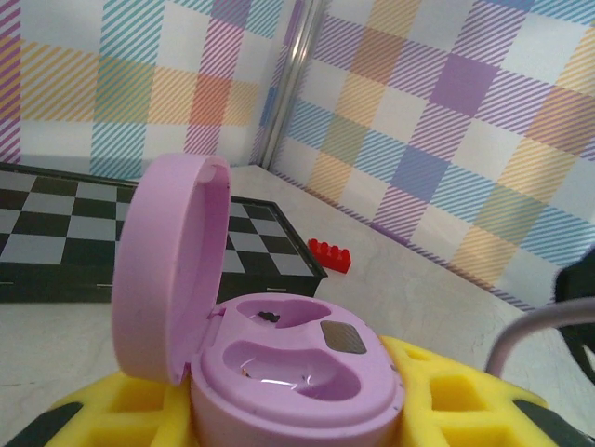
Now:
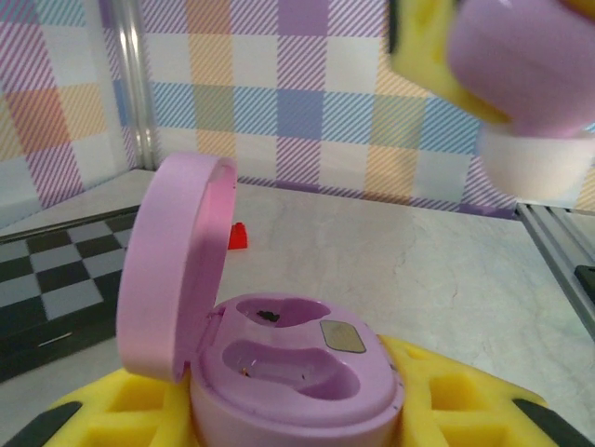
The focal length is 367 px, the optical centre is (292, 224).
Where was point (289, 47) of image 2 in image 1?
[434, 114]
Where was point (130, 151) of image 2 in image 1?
[256, 148]
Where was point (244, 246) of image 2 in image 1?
[345, 271]
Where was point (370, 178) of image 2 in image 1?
[460, 254]
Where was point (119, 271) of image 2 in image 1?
[256, 253]
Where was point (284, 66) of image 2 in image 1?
[423, 128]
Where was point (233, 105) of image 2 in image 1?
[362, 144]
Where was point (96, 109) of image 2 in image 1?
[249, 105]
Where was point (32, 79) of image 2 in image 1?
[219, 68]
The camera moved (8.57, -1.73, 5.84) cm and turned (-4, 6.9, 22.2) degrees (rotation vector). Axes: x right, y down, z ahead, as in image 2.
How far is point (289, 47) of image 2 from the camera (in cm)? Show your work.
In image 1: (434, 114)
Lens distortion: small
Corrected for the turn = (434, 114) rotated by (4, -6.9, -22.2) degrees = (334, 52)
Shift in x = 334 - 289 = 45 px
Pixels from centre = 334 - 292 = 42 px
Depth = (focal length * move right - pixels from centre * move ahead) / shift = (367 * 8.57 - 42 * 5.84) / 45 = (3145.19 - 245.28) / 45 = 2899.91 / 45 = 64.4 cm
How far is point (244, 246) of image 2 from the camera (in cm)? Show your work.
In image 1: (345, 271)
Lens distortion: small
Corrected for the turn = (345, 271) rotated by (4, -6.9, -22.2) degrees = (310, 231)
Shift in x = 310 - 244 = 66 px
Pixels from centre = 310 - 292 = 18 px
Depth = (focal length * move right - pixels from centre * move ahead) / shift = (367 * 8.57 - 18 * 5.84) / 66 = (3145.19 - 105.12) / 66 = 3040.07 / 66 = 46.1 cm
